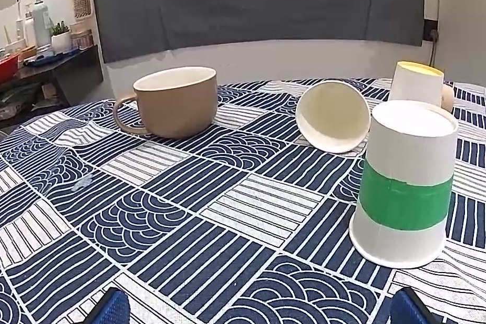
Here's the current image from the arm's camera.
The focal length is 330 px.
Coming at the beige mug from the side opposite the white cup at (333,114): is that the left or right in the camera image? left
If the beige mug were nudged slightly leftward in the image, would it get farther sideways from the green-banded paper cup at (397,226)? yes
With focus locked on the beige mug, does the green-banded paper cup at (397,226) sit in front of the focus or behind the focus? in front of the focus
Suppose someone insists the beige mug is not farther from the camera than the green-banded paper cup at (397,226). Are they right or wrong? wrong
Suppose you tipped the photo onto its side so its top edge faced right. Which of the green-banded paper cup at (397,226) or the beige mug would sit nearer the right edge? the beige mug
